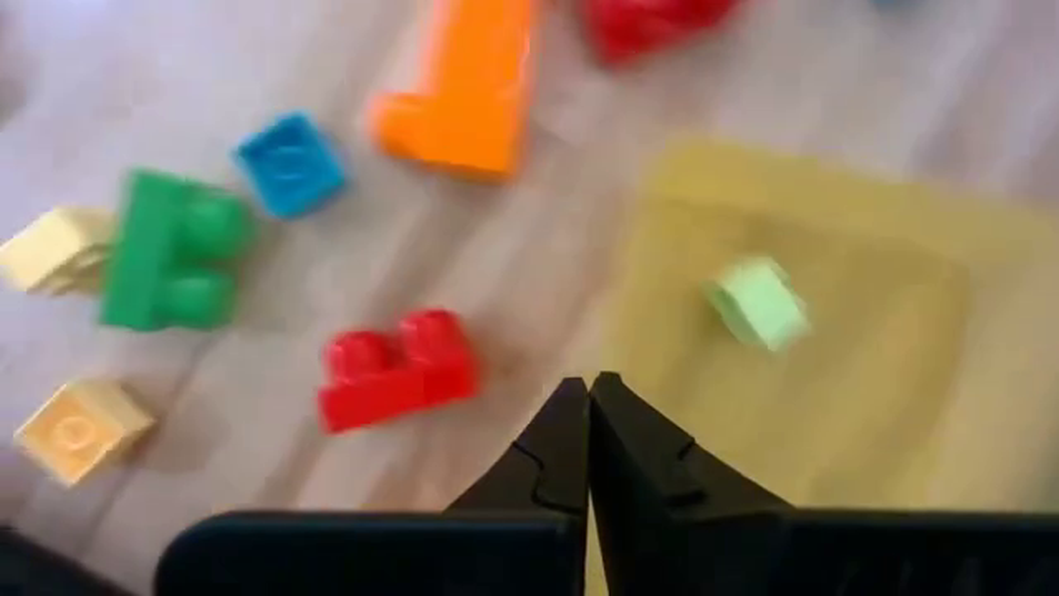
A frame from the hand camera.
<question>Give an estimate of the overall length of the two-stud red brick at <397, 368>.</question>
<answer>6.1 cm</answer>
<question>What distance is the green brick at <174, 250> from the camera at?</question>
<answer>21.4 cm</answer>
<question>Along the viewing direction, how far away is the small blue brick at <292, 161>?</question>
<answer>21.8 cm</answer>
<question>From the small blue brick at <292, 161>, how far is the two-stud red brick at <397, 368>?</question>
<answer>9.6 cm</answer>
